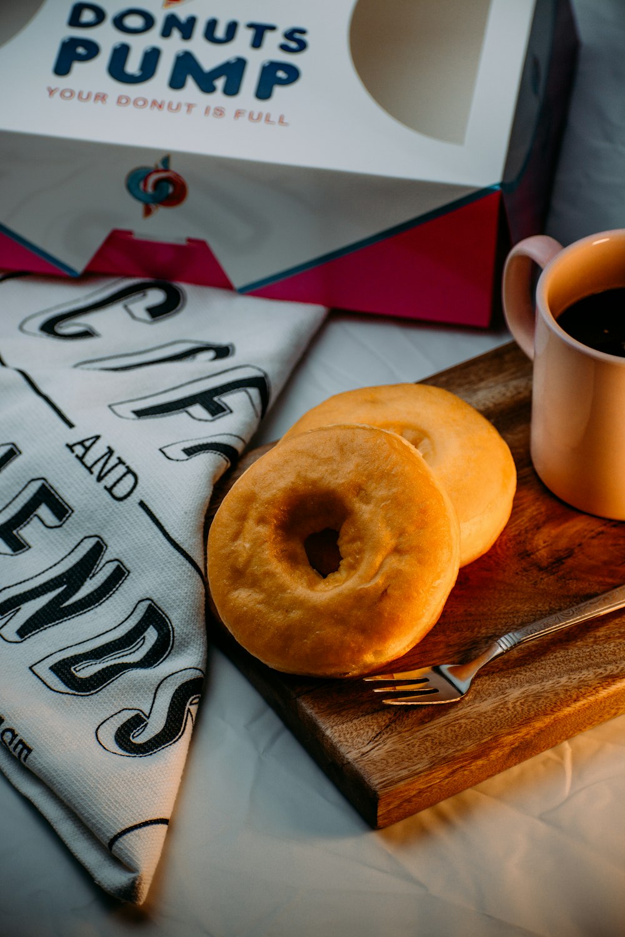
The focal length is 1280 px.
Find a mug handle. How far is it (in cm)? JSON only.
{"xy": [523, 287], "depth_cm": 52.9}
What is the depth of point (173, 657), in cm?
49.7
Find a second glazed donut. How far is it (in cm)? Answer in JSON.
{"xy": [440, 448], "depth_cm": 49.9}
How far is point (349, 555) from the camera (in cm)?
46.8
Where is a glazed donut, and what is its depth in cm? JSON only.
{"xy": [367, 545], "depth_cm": 46.3}
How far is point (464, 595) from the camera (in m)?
0.503
